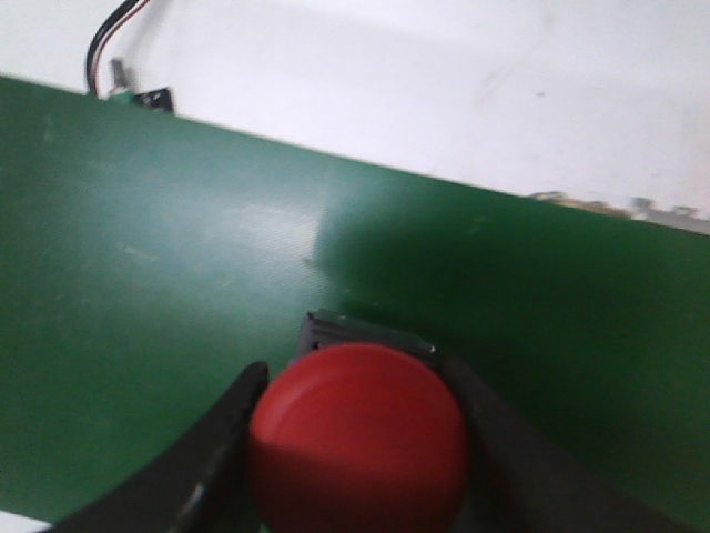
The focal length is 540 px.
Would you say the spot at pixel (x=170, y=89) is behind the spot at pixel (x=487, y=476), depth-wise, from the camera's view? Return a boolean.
True
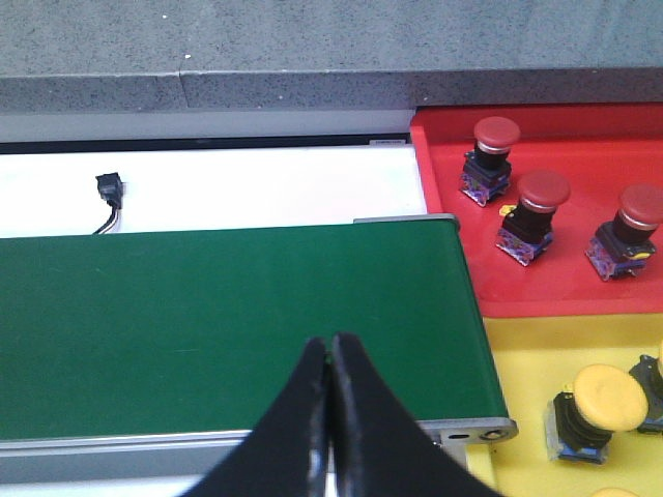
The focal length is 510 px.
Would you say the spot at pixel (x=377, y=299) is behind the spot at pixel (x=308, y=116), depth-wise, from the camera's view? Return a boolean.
False
